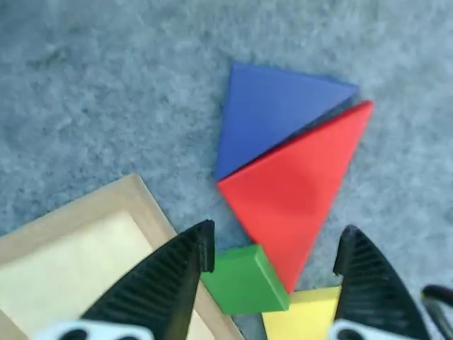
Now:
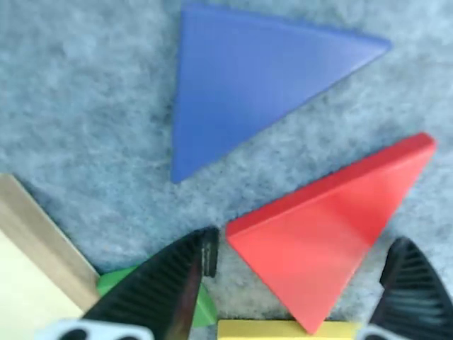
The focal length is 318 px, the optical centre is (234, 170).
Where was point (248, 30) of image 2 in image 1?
[281, 73]
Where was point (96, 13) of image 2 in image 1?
[189, 75]
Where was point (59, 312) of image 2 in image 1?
hidden
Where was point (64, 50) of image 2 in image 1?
[167, 99]
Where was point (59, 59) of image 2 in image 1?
[164, 105]
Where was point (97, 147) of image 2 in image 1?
[183, 162]
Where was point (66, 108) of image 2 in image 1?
[166, 136]
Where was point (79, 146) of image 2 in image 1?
[172, 163]
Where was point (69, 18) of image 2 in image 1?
[172, 79]
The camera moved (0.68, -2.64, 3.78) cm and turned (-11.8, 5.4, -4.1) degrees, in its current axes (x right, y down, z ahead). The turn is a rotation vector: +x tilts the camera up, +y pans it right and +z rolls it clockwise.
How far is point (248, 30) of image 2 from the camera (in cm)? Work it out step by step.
Same point in image 1: (281, 73)
Lens distortion: small
With the camera's turn undone = (281, 73) rotated by (11.8, -5.4, 4.1) degrees = (263, 0)
Disparity in y = 0 − 30 = -30 px
Pixels from centre = 0 − 170 = -170 px
Depth = (focal length × move down − pixels from centre × move ahead) / disparity = (318 × (-2.64) − (-170) × 3.78) / (-30) = (-839.52 − (-642.6)) / (-30) = -196.92 / (-30) = 6.6 cm
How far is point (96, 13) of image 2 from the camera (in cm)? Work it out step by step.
Same point in image 1: (189, 75)
Lens distortion: small
With the camera's turn undone = (189, 75) rotated by (11.8, -5.4, 4.1) degrees = (162, -9)
Disparity in x = 162 − 96 = 66 px
Pixels from centre = 162 − 234 = -72 px
Depth = (focal length × move right − pixels from centre × move ahead) / disparity = (318 × 0.68 − (-72) × 3.78) / 66 = (216.24 − (-272.16)) / 66 = 488.4 / 66 = 7.4 cm
